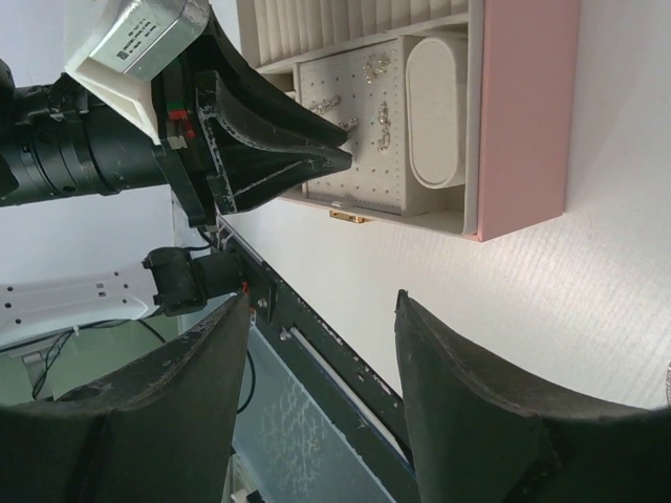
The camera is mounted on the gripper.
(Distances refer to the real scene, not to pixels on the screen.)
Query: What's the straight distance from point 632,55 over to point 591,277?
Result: Best guess: 0.117 m.
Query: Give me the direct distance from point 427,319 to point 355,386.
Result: approx 0.391 m
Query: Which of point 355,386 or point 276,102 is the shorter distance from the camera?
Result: Point 276,102.
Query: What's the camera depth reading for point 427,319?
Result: Point 427,319 sits about 0.119 m away.
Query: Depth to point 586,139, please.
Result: That's 0.245 m.
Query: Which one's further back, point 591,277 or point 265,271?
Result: Farther: point 265,271
